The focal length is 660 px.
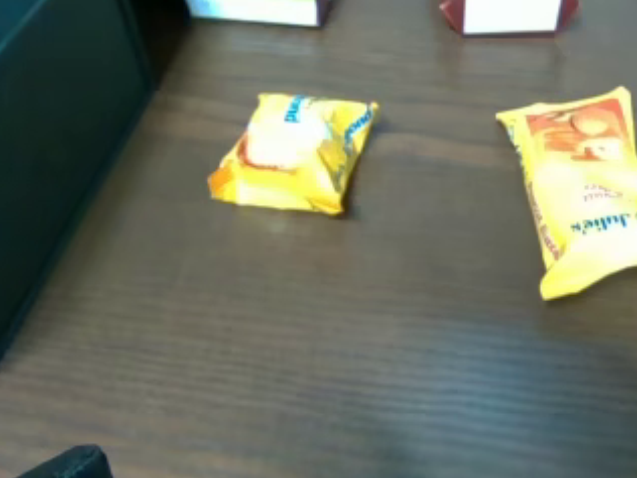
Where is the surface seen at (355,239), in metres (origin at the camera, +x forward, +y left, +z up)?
(0.283, -0.017, 0.000)

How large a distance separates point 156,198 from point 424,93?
0.479ft

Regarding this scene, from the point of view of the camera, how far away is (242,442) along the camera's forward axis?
228mm

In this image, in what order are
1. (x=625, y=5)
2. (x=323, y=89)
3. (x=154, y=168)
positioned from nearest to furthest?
(x=154, y=168) < (x=323, y=89) < (x=625, y=5)

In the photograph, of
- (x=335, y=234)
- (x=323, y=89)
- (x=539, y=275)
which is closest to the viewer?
(x=539, y=275)

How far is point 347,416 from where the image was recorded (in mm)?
230

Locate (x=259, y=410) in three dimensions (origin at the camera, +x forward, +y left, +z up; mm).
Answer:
(235, 20, -61)

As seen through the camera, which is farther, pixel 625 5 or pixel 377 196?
pixel 625 5

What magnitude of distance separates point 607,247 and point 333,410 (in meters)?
0.119

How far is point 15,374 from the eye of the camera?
255 mm

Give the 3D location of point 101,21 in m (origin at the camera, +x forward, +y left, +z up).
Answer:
(0.315, 0.096, 0.098)

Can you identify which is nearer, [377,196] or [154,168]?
[377,196]

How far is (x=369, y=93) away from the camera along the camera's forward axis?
0.349m

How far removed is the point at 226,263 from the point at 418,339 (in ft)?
0.287

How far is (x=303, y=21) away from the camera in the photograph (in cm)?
39.1

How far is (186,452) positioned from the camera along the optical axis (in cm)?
22.8

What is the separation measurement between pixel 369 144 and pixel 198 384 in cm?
14.4

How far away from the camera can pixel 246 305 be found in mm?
266

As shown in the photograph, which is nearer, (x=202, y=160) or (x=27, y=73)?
(x=27, y=73)

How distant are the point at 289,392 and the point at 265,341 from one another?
2.4 cm

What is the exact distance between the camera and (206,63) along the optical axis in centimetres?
37.6

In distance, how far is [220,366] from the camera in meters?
0.249

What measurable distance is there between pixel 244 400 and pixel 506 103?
8.05 inches
